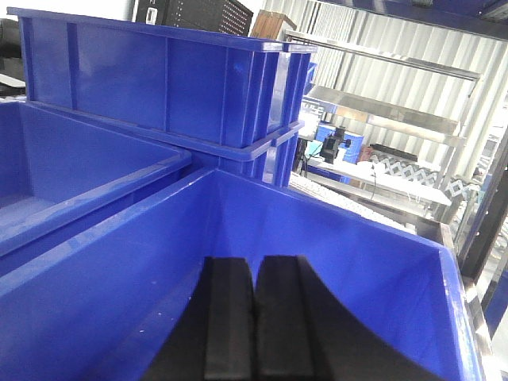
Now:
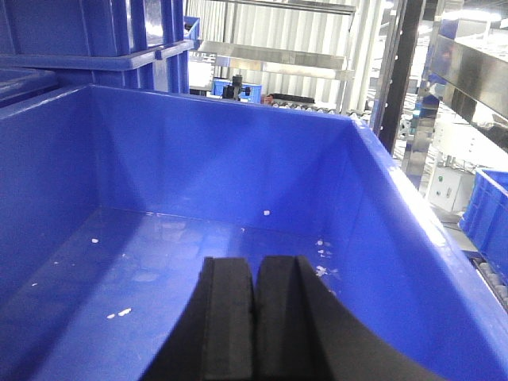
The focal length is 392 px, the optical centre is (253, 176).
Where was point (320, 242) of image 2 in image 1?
hidden
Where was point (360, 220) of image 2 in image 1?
[424, 359]
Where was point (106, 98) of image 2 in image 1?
[226, 180]
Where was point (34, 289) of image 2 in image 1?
[141, 335]
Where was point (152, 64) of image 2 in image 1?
[266, 152]
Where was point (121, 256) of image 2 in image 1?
hidden
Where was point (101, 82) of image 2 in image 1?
[225, 165]
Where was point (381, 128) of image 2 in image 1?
[477, 232]
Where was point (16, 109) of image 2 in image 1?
[162, 196]
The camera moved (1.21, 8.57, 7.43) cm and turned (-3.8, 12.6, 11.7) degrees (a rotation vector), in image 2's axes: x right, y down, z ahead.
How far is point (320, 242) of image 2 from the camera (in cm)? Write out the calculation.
Same point in image 1: hidden, so can't triangulate
Estimated depth: about 50.2 cm
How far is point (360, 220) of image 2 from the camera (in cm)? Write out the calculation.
Same point in image 1: (424, 359)
Lens distortion: small
Without the rotation = (424, 359) rotated by (3.8, -12.6, -11.7) degrees = (354, 290)
Shift in y = 290 - 220 = 70 px
Pixels from centre = 290 - 176 = 114 px
Depth = (focal length * move down - pixels from centre * move ahead) / shift = (392 * 8.57 - 114 * 7.43) / 70 = (3359.44 - 847.02) / 70 = 2512.42 / 70 = 35.9 cm
